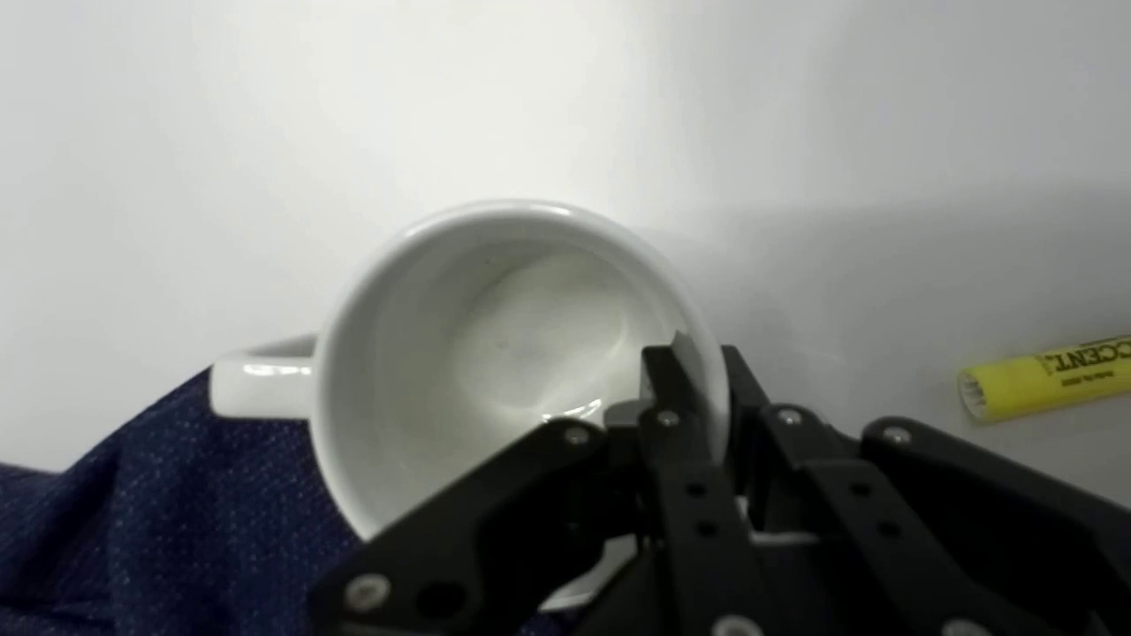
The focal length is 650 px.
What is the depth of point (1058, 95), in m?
0.209
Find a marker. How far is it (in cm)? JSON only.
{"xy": [1051, 377], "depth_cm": 20.8}
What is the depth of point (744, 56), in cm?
21.3
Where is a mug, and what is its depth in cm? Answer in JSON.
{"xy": [531, 328], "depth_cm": 21.8}
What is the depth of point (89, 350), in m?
0.234
